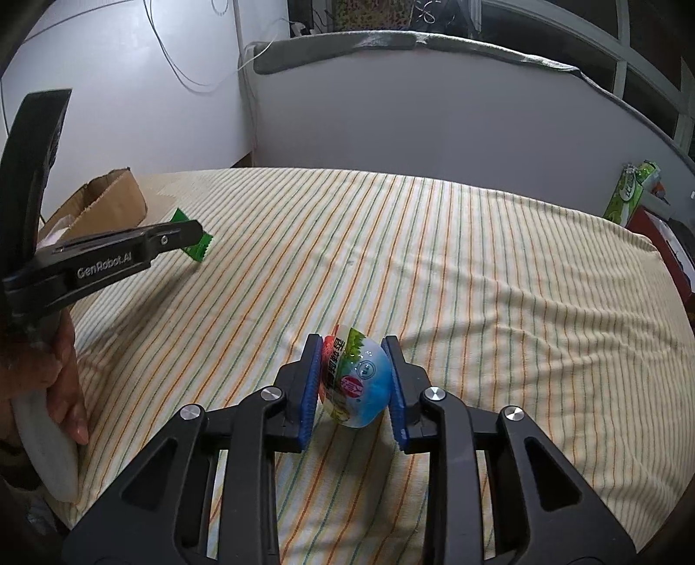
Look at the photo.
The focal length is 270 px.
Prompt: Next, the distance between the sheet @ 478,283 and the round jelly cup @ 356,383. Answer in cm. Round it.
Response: Around 11 centimeters.

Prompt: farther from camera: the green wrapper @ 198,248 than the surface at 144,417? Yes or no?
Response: Yes.

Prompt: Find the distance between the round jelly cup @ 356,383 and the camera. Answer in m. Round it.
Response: Around 0.09 meters.

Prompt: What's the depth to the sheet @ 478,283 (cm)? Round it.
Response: Around 16 centimeters.

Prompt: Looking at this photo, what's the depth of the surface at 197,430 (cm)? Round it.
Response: Around 5 centimeters.

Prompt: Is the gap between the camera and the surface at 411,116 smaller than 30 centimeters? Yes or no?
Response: No.

